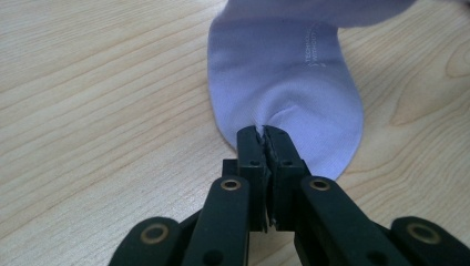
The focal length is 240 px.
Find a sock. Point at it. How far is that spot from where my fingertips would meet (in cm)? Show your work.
Where the fingertips would meet: at (255, 149), depth ≈ 11.4 cm
Sock: at (281, 83), depth ≈ 11.5 cm
Ahead = object depth − fingertip depth = 11.5 − 11.4 = 0.1 cm
Right of the fingertips ≈ 1.2 cm
Down from the fingertips ≈ -3.1 cm
Straight-line distance = √(ahead² + right² + down²) = √(0.1² + 1.2² + (-3.1)²) = 3.3 cm
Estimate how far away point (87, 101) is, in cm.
12.8
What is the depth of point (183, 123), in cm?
12.4
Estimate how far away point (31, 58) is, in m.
0.139
